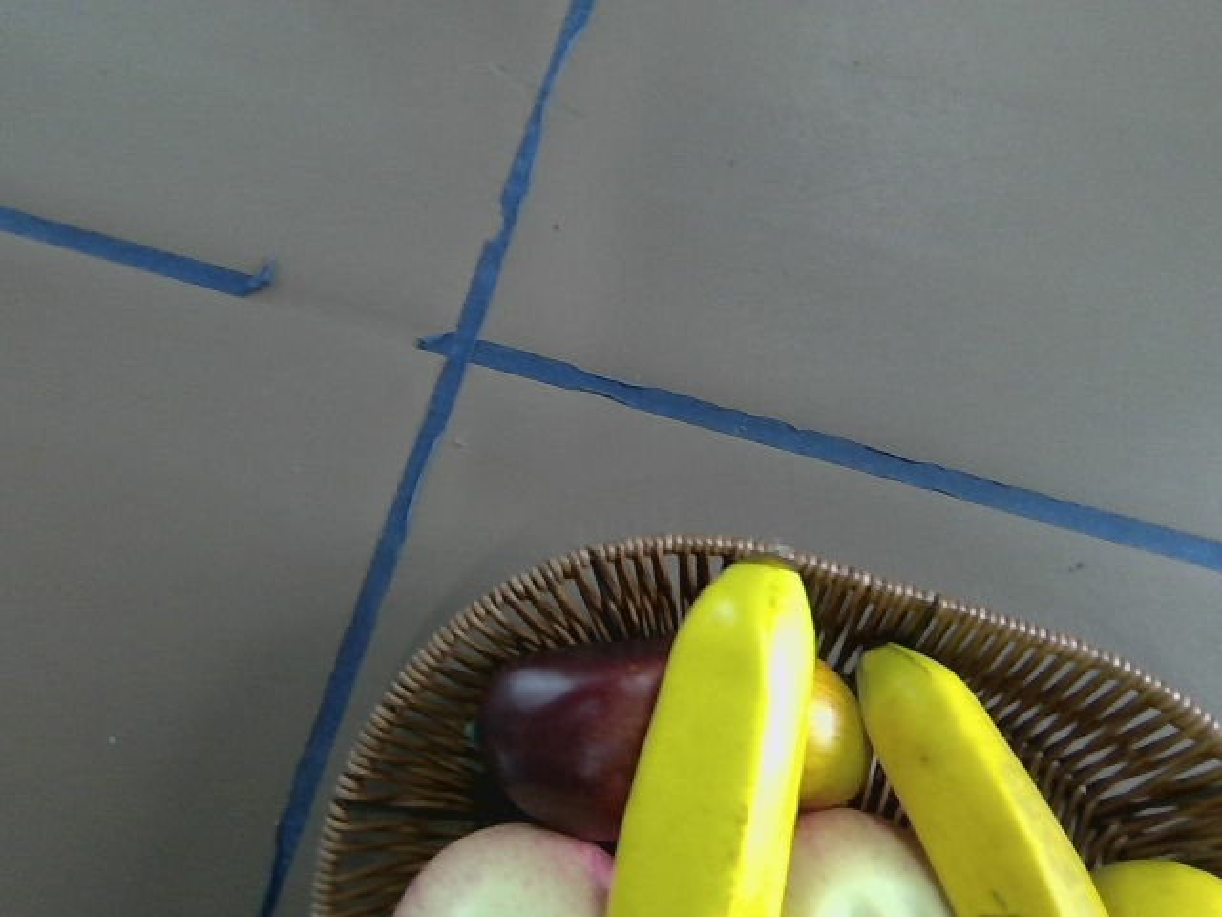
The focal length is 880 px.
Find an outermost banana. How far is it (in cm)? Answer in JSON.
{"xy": [707, 831], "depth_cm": 21.3}
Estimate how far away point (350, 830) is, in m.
0.282
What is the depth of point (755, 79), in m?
0.357
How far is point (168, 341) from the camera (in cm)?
35.9
